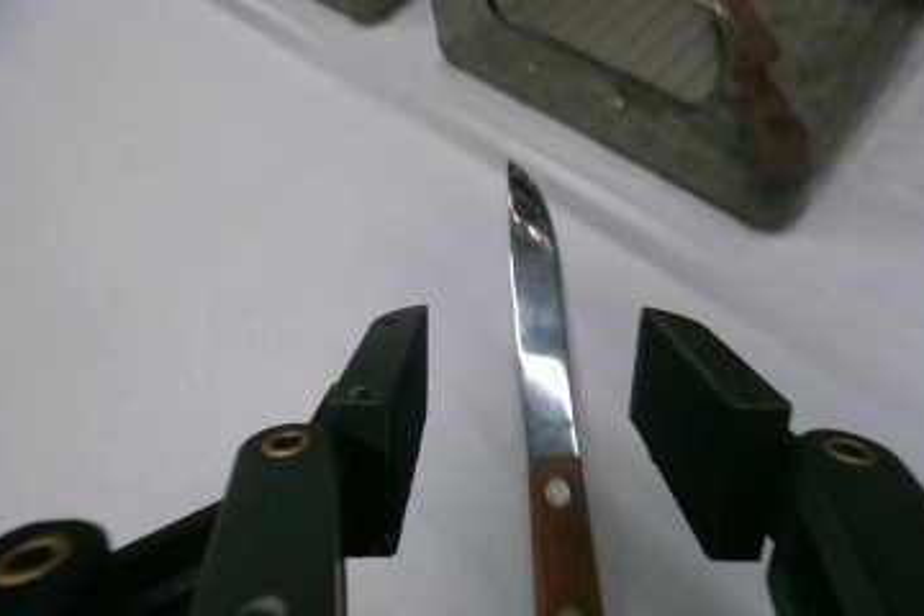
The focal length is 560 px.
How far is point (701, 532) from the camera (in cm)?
7.8
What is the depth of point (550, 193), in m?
0.190
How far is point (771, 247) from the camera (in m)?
0.173
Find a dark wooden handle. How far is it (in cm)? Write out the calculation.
Pixel: (565, 571)
Opposite edges: (531, 541), (588, 535)
Size in the image = sqrt((588 - 531)**2 + (541 - 535)**2) = 57 px
Physical size ~ 1.4 cm
Distance = focal length * physical size / size in the image = 560 * 1.4 / 57 = 13.8 cm
